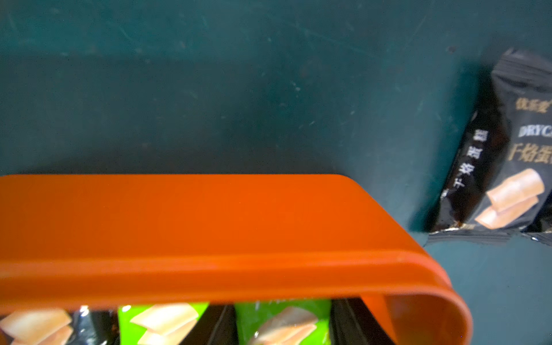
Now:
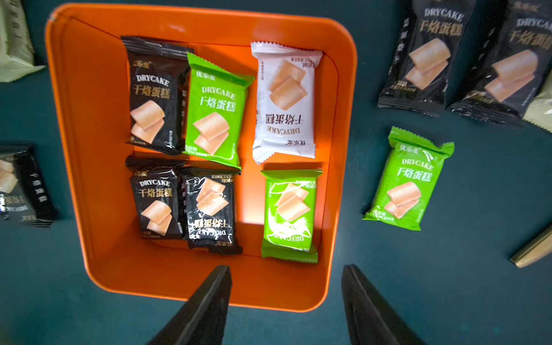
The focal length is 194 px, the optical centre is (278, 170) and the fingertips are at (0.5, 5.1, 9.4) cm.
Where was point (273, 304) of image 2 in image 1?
out of view
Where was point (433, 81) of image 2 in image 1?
[511, 221]
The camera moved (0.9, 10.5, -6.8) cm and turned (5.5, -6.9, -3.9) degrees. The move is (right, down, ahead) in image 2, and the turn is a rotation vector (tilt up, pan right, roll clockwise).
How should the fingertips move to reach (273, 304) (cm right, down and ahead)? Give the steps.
In image 1: out of view, so can't triangulate
Depth by eye ≈ 15.3 cm
Right of the camera ≈ -0.4 cm
Down from the camera ≈ 9.9 cm
From the fingertips = (right, down, depth) − fingertips = (-0.4, 9.9, 15.3) − (0.5, 5.1, 9.4) = (-0.9, 4.8, 5.9) cm
Between the fingers? no
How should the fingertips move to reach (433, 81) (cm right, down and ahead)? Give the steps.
In image 1: (511, 221)
Lens distortion: small
Corrected for the turn = (511, 221) rotated by (-5.5, 6.9, 3.9) degrees = (584, 273)
Shift in y = 273 − 81 = 192 px
Pixels from centre = 273 − 170 = 103 px
Depth = (focal length × move down − pixels from centre × move ahead) / shift = (194 × 10.5 − 103 × (-6.8)) / 192 = (2037 − (-700.4)) / 192 = 2737.4 / 192 = 14.3 cm
Right of the camera ≈ 11.5 cm
Down from the camera ≈ -6.1 cm
From the fingertips = (right, down, depth) − fingertips = (11.5, -6.1, 14.3) − (0.5, 5.1, 9.4) = (11.0, -11.2, 4.9) cm
Between the fingers? no
